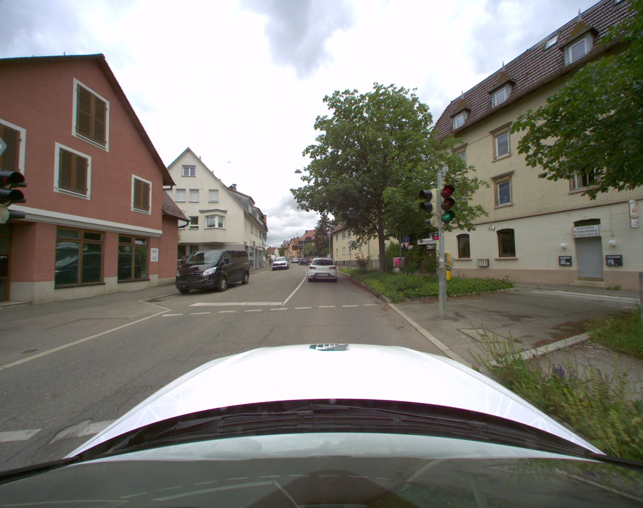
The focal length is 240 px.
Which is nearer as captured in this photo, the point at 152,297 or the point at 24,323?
the point at 24,323

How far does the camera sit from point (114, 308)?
23.6ft

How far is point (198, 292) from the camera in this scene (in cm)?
1082

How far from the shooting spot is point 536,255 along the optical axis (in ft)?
48.2

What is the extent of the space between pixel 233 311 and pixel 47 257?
23.8ft

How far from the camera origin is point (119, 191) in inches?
417

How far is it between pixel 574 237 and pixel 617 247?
1618mm

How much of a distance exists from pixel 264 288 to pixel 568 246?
16.6m

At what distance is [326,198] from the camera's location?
11458 mm

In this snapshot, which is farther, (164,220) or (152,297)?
(164,220)

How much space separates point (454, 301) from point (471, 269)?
42.0 feet

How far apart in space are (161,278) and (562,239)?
2258 cm

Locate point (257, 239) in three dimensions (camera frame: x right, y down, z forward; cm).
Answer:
(-954, -170, 3327)

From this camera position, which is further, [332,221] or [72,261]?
[332,221]

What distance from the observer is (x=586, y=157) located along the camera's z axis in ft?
13.1

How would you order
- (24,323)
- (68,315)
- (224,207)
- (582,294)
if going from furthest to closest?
(224,207) > (582,294) > (68,315) > (24,323)

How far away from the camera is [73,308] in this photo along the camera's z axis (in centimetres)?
733

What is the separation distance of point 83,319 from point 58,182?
5.75 meters

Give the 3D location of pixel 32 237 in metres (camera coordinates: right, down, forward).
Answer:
(-9.66, -0.48, 7.92)

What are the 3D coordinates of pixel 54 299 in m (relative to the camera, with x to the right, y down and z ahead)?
(-9.41, 1.59, 8.34)

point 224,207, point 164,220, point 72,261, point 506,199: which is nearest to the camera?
point 72,261

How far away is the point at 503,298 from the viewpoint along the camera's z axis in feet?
27.0

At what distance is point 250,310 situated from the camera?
668cm
